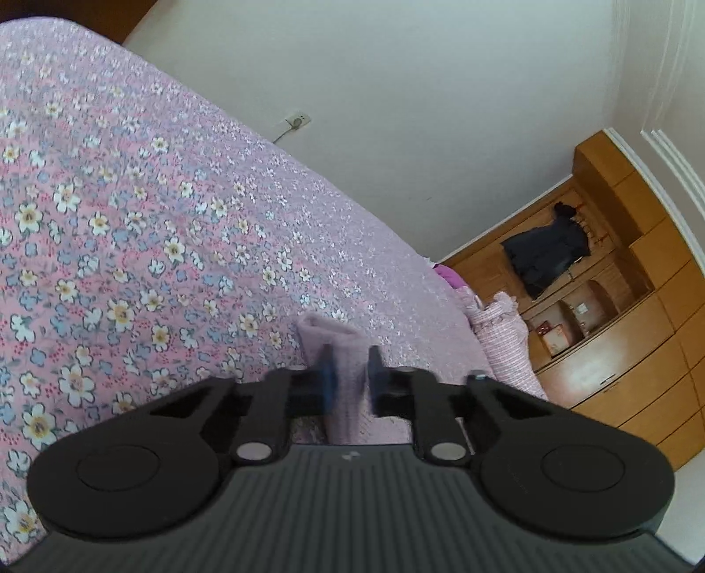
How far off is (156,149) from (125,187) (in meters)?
0.06

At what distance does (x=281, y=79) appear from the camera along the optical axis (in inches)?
50.42

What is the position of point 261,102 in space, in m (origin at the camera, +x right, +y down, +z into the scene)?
(-0.420, -0.816, 1.350)

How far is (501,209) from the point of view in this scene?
3053 millimetres

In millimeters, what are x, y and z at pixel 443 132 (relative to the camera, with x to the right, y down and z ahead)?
(575, -913, 1887)

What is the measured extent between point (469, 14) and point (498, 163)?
138.0 cm

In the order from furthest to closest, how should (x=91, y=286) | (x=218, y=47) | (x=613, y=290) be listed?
(x=613, y=290) → (x=218, y=47) → (x=91, y=286)

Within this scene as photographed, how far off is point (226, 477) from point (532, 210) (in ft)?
12.50

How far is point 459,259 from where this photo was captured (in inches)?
139.28

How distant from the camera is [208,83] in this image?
3.849 feet

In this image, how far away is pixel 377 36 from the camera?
1209 millimetres

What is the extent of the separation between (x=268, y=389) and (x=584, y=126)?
3.37 m

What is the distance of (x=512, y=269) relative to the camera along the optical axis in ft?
10.49

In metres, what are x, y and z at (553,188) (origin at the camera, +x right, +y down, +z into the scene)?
(2.220, -0.982, 3.071)

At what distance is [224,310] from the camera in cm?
18.4

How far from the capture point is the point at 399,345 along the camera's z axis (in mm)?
385

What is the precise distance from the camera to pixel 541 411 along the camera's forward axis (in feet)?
0.24

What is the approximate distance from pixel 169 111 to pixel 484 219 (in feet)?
10.76

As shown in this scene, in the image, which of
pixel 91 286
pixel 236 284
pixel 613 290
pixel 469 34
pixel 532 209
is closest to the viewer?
pixel 91 286

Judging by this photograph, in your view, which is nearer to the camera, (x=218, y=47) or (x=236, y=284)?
(x=236, y=284)

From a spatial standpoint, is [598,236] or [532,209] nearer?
[598,236]

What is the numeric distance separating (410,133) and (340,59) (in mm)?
685

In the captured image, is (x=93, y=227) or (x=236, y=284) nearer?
(x=93, y=227)
